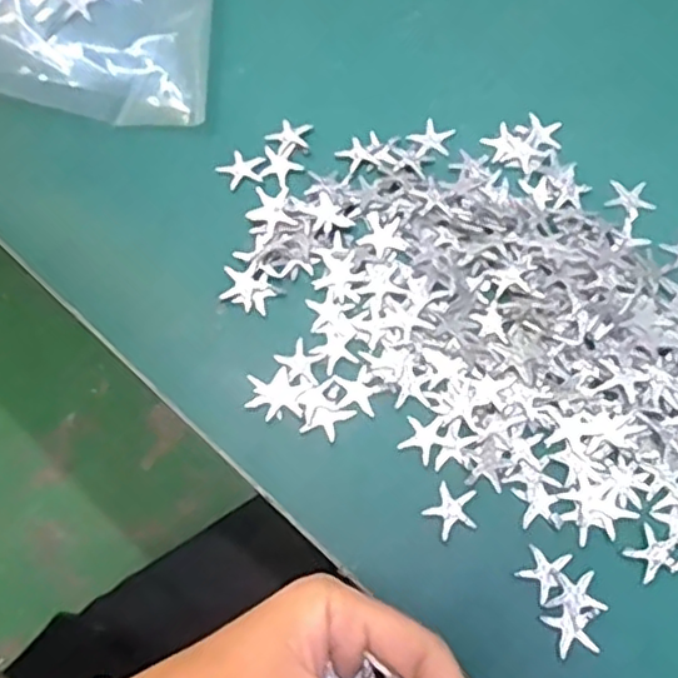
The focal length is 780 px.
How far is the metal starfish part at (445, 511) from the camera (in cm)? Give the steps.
Edge pixels: (444, 481), (444, 542)
True size ≈ 2.6 cm
Apparent size = 542 - 481 = 61 px
Distance = focal length · true size / apparent size = 780 · 2.6 / 61 = 33.2 cm
